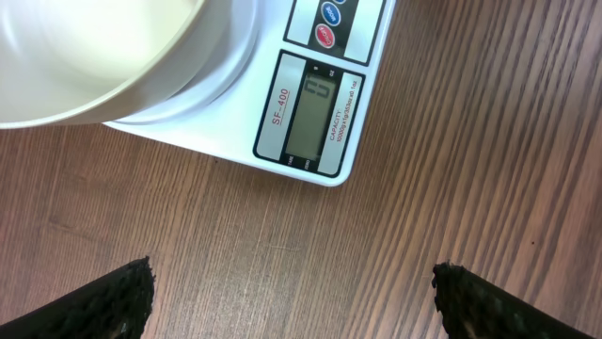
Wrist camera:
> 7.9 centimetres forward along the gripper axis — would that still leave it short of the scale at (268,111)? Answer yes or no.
yes
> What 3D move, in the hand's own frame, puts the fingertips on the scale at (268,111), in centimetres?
left by 2 centimetres, up by 2 centimetres, forward by 11 centimetres
